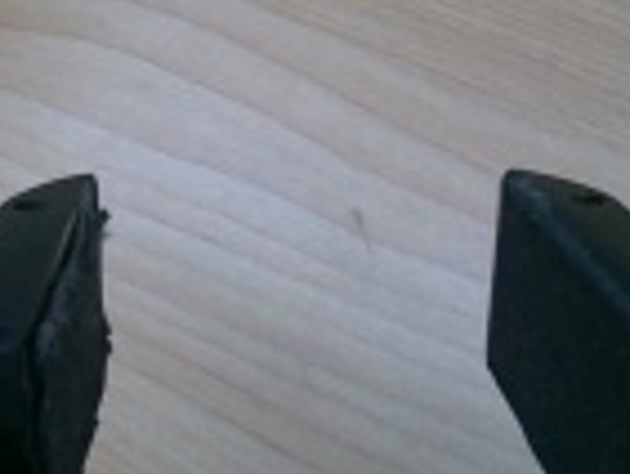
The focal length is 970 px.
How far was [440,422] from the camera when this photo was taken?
176 mm

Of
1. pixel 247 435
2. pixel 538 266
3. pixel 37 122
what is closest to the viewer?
pixel 538 266

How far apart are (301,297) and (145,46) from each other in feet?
0.227

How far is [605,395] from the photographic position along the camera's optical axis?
82mm

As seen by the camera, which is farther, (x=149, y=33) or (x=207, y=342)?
(x=149, y=33)

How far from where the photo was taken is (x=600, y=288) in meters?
0.081

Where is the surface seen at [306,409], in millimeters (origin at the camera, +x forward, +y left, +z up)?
(177, 2, -31)

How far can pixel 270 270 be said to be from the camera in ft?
0.619

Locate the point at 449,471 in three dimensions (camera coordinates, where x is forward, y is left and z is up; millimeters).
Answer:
(172, -22, -40)

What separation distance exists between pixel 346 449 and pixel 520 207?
0.089 meters

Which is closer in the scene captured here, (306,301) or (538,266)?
(538,266)

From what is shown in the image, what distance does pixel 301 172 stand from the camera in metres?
0.198

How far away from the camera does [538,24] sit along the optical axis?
0.704ft

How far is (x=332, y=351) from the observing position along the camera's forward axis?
0.182m

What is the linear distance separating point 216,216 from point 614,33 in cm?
9.5

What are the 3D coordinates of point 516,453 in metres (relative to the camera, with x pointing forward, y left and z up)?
(0.174, -0.034, -0.037)

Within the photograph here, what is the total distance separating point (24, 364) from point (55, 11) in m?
0.164

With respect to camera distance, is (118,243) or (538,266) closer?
(538,266)

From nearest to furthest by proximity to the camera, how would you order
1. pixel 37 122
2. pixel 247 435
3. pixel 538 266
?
1. pixel 538 266
2. pixel 247 435
3. pixel 37 122

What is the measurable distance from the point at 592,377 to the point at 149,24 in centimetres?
15.6

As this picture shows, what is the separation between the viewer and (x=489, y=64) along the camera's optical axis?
21.0 centimetres

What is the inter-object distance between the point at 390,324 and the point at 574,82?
0.067 meters

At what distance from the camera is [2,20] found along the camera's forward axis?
0.215 meters
